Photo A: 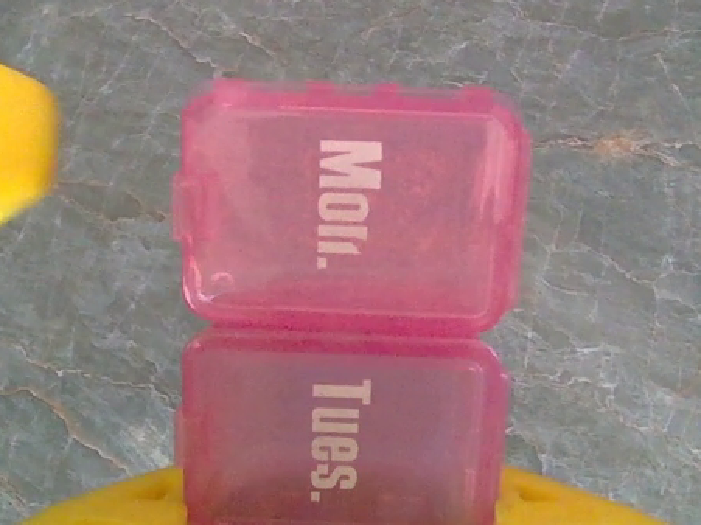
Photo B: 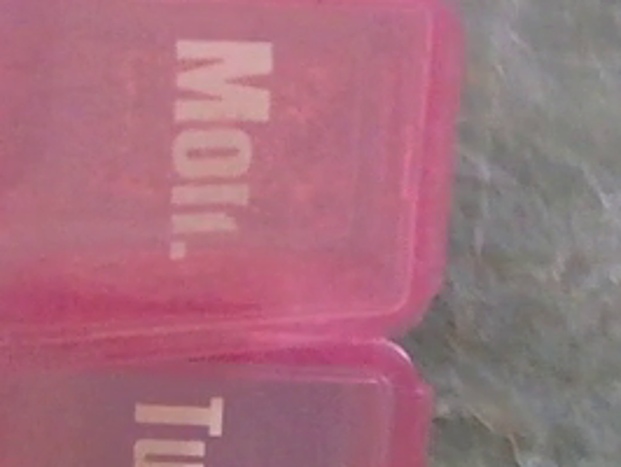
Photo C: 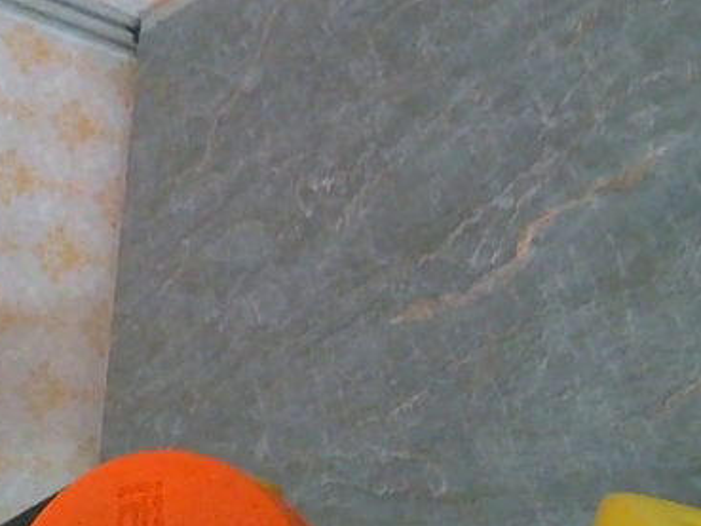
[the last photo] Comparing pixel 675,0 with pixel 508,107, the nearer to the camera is pixel 675,0.
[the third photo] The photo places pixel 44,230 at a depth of 74.4 centimeters.
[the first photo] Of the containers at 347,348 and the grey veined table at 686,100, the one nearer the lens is the containers.
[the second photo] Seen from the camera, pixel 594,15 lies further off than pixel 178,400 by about 8.1 centimeters.
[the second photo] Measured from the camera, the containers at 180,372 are 7.0 centimeters away.
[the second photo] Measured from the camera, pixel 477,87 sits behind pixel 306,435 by 8.1 centimeters.
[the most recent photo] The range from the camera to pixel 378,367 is 46.3 centimeters.
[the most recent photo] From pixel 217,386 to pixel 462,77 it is 29.5 centimeters.
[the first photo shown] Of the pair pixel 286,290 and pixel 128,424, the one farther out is pixel 128,424.
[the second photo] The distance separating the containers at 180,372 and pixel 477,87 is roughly 9.7 centimeters.
